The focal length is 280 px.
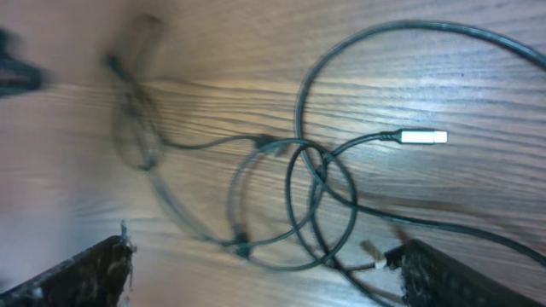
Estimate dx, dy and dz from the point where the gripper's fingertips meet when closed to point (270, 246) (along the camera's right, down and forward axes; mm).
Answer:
(0, 54, 165)

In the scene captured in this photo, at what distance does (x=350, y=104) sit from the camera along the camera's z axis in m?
0.22

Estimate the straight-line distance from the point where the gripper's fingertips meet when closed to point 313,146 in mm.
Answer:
149

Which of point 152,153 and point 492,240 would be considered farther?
point 152,153

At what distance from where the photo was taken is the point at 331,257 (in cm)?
23.2

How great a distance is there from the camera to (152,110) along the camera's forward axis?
0.33 metres

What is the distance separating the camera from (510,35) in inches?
6.65

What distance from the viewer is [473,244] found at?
0.601ft

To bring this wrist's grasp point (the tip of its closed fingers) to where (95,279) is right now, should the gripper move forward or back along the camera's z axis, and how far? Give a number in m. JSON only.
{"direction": "back", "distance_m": 0.020}

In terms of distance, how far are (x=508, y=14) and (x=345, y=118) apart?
117 millimetres

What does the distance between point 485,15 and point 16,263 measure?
2.644 ft

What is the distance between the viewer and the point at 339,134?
0.731ft

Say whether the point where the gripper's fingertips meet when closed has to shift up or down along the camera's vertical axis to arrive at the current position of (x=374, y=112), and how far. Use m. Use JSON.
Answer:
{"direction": "up", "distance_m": 0.065}

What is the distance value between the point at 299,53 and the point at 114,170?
0.29 metres

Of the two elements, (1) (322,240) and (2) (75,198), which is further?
(2) (75,198)

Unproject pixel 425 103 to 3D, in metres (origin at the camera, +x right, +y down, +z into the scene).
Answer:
(0.108, -0.034, 0.193)

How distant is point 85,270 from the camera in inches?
2.81

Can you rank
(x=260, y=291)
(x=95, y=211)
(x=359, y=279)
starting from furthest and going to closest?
(x=95, y=211), (x=260, y=291), (x=359, y=279)

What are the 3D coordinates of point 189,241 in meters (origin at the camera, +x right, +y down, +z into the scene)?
(-0.091, 0.101, 0.311)

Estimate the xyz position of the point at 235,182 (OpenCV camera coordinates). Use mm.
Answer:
(-35, 30, 276)

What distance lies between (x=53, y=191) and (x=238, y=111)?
1.307 feet

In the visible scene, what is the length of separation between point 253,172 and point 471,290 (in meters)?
0.21

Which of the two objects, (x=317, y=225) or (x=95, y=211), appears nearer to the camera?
(x=317, y=225)

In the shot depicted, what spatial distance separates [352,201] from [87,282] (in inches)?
7.37

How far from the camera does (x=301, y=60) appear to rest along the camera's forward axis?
0.24m

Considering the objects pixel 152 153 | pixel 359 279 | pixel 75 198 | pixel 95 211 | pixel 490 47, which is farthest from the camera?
pixel 75 198

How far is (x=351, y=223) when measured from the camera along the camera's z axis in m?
0.22
